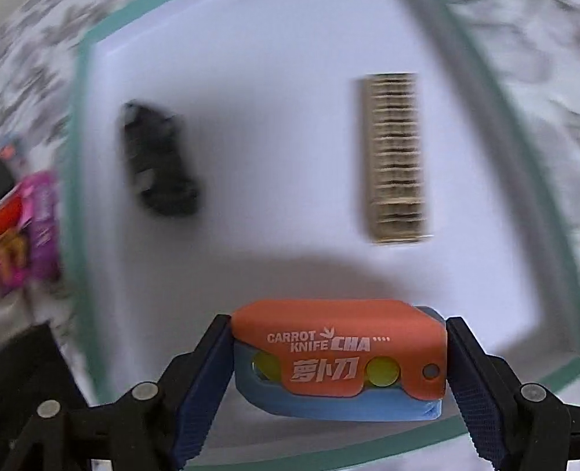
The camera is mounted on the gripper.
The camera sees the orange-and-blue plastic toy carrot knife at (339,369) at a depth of 10.3cm.
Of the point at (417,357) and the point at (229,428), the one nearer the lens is the point at (417,357).
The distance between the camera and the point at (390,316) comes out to 10.2cm.
